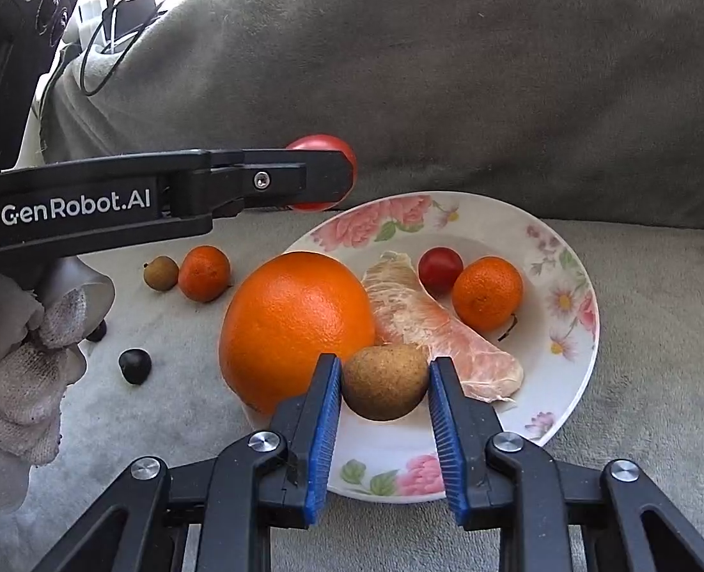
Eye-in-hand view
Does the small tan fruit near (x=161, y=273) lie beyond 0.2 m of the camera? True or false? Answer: True.
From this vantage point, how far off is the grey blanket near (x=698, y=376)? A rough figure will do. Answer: 14 cm.
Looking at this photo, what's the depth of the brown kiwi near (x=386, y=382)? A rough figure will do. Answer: 11 cm.
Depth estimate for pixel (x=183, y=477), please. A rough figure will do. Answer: 7 cm.
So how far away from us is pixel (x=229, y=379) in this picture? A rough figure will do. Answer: 15 cm.
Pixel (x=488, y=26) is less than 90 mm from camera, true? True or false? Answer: False.
